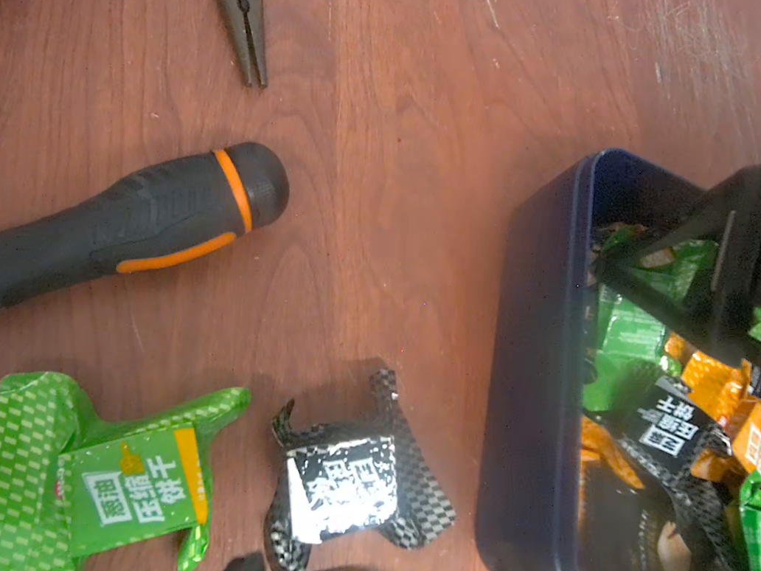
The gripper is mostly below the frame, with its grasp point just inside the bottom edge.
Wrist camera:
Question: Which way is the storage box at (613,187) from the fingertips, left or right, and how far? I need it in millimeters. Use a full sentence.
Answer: Compared with the fingertips, the storage box at (613,187) sits off to the side by 117 mm to the right.

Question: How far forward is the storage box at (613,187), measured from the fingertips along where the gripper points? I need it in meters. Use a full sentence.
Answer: Along the tool axis, the storage box at (613,187) sits beyond the tool tip by 0.185 m.

